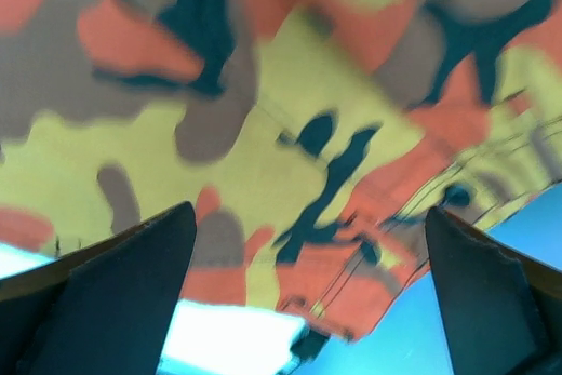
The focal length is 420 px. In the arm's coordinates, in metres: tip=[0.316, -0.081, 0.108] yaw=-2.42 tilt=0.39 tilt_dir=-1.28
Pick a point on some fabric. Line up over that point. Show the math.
Fabric: pixel (318, 70)
Going straight down, the gripper lands at: (288, 115)
Offset right in the image: about 0.015 m
Offset up in the image: about 0.024 m
Image right, in the arm's axes = (cos(yaw), sin(yaw)) = (cos(-2.42), sin(-2.42)) = (-0.751, -0.661)
Image up, in the arm's axes = (-sin(yaw), cos(yaw)) = (0.661, -0.751)
Move = offset right * image right + offset up * image up = 0.015 * (-0.751, -0.661) + 0.024 * (0.661, -0.751) = (0.005, -0.028) m
Target = tip + move = (0.316, -0.081) + (0.005, -0.028) = (0.321, -0.109) m
Distance to move = sqrt(0.005^2 + (-0.028)^2) = 0.028 m
Lined up before moving (within 0.02 m)? 0.028 >= 0.02, so no
